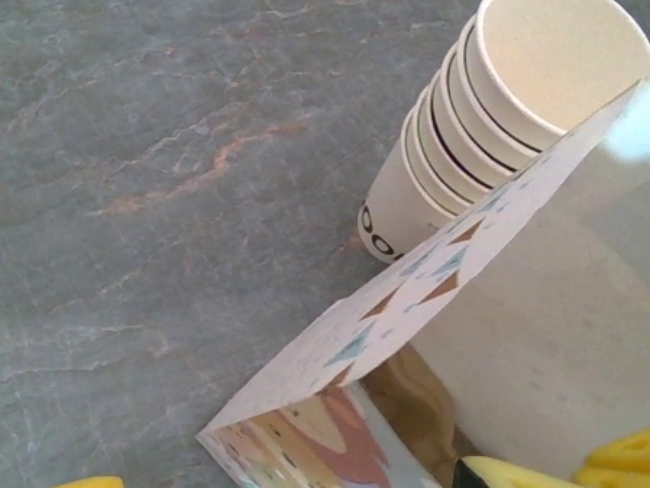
The distance from the camera to the surface at column 555, row 296 is 23.7 cm.
The actual distance between the surface at column 472, row 73 and the surface at column 558, row 232 is close to 8.2 cm.
The range from the camera to the surface at column 558, row 232 is 21.6 cm.
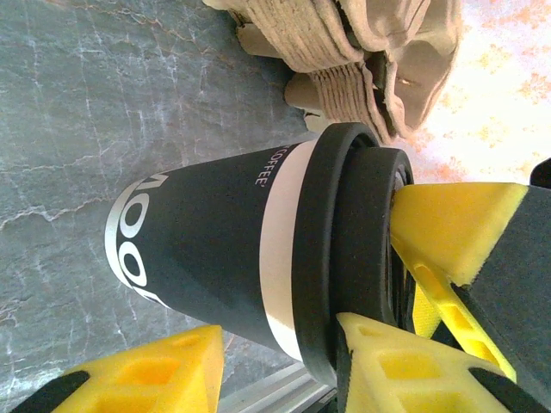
The distance from the camera to the surface at column 39, row 42 is 13.0 cm.
The actual distance between the surface at column 177, row 75 and the surface at column 157, row 140 is close to 4.1 cm.
The range from the camera to the surface at column 177, row 75 is 18.8 cm.
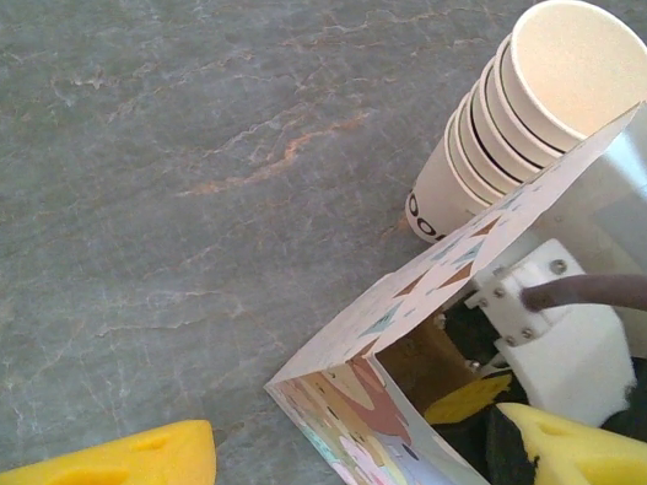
The distance from the camera to the surface at column 420, row 459 is 13.1 cm.
The actual distance between the surface at column 188, row 344 and the surface at column 30, row 294 is close to 11.3 cm.
The range from the camera to the surface at column 30, row 294 is 33.9 cm.
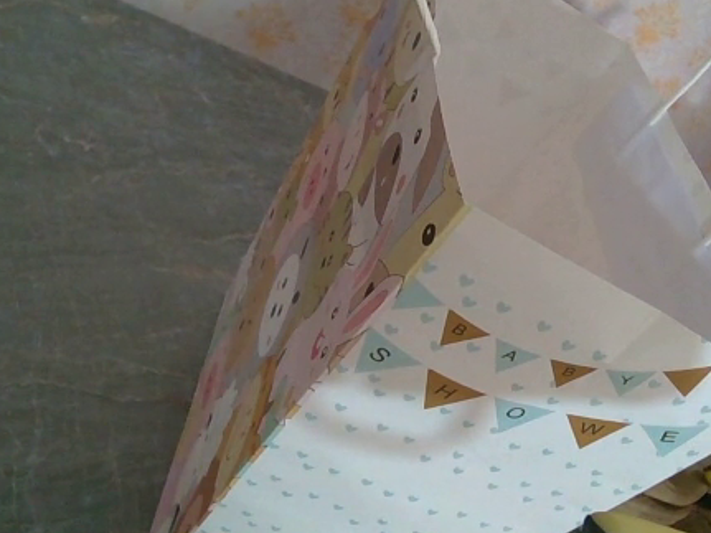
The distance from the camera to the surface at column 12, row 332 is 36.4 cm.
The actual distance between the surface at column 269, row 349 and the surface at column 388, row 35 is close to 12.1 cm.
The range from the camera to the surface at column 388, row 35 is 23.8 cm.
